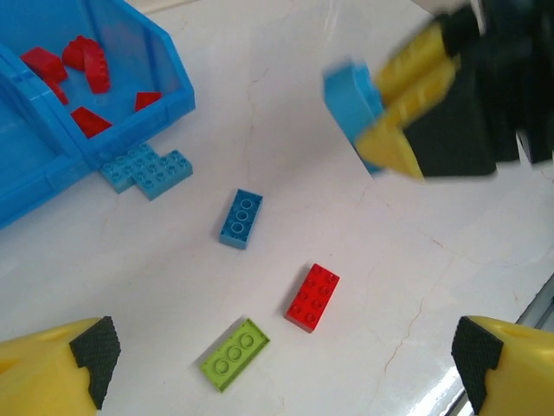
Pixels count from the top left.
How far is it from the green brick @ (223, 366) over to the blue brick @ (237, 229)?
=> 14.0 centimetres.
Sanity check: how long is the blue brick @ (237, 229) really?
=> 6.7 centimetres.
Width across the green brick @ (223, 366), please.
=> 3.1 centimetres.
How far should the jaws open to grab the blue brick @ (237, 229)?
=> 3.2 centimetres.
